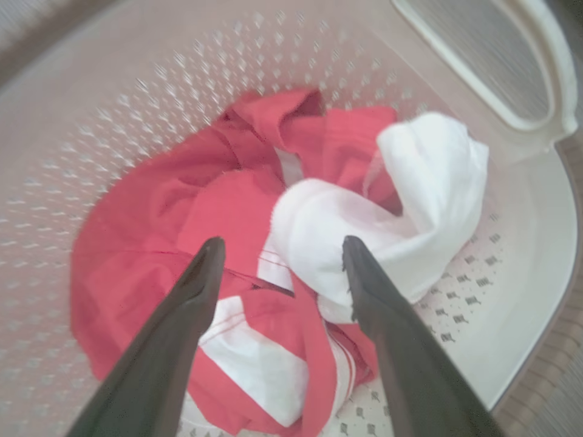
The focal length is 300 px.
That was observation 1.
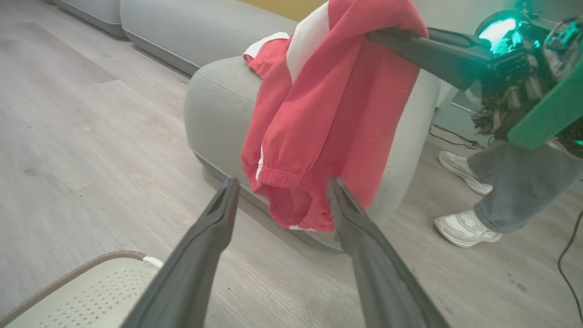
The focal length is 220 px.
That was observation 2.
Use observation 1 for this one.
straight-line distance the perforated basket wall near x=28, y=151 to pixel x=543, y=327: 243 millimeters
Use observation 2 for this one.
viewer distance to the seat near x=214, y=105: 518 millimeters
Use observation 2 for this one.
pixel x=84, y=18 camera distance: 1627 millimeters
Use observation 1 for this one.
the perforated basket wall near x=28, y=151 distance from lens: 136 millimeters
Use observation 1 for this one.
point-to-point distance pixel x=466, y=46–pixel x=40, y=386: 476 millimeters
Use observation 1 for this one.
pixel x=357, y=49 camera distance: 152 millimeters
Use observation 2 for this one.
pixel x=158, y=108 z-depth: 974 millimeters
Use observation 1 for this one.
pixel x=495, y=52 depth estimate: 319 millimeters
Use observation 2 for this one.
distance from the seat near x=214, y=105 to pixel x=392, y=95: 430 millimeters
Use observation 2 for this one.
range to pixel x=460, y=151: 1248 millimeters
